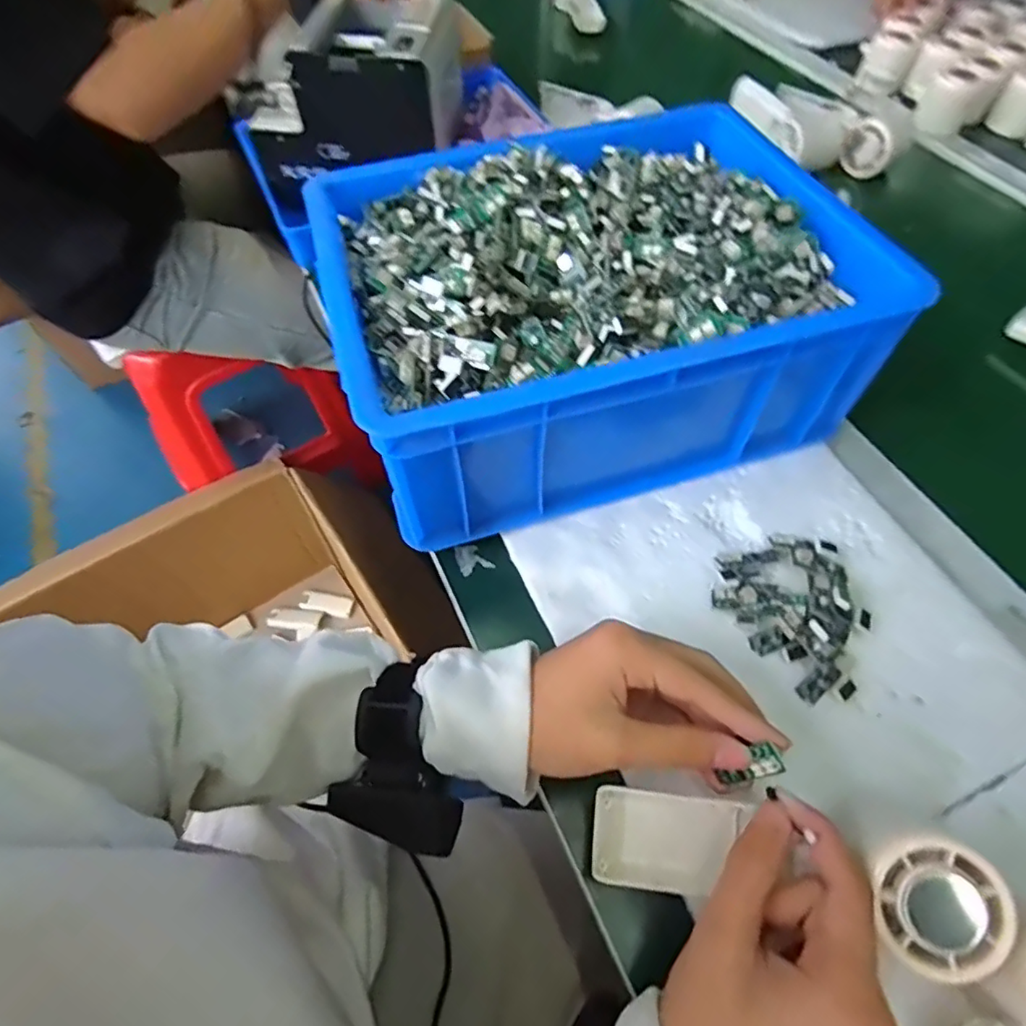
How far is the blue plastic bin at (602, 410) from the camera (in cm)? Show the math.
Opposite edges: (354, 418), (918, 262)
Actual span ~ 42.2 cm
Span in pixels = sqrt((918 - 354)**2 + (418 - 262)**2) = 585 px
Focal length ~ 580 px
Depth = focal length * actual span / span in pixels = 580 * 42.2 / 585 = 41.8 cm
